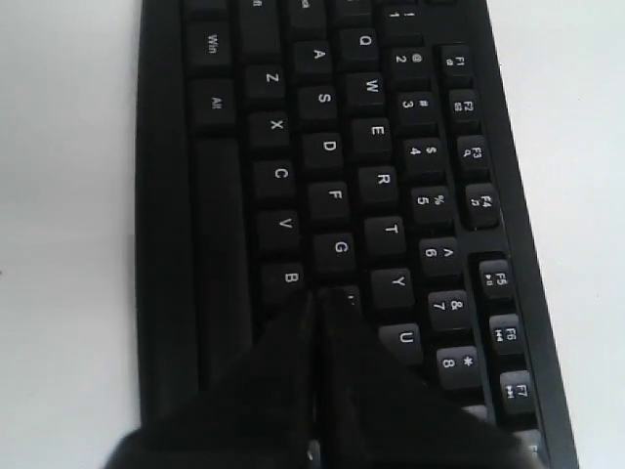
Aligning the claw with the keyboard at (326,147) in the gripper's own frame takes zero centimetres right and four centimetres up.
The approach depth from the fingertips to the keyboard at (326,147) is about seven centimetres.
